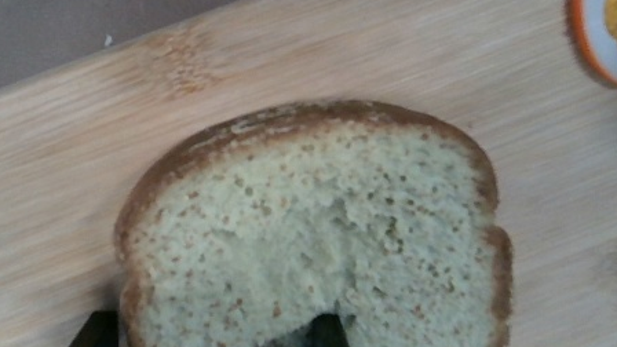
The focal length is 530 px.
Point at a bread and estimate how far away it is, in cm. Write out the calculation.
Location: (295, 212)
Endpoints: (126, 325), (507, 240)
Span in the image = sqrt((507 - 126)^2 + (325 - 240)^2) = 390 px
Physical span ≈ 11.2 cm
Depth = focal length * physical span / span in the image = 530 * 11.2 / 390 = 15.2 cm
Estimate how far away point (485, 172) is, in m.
0.150
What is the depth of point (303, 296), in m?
0.145
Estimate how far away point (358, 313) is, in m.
0.149
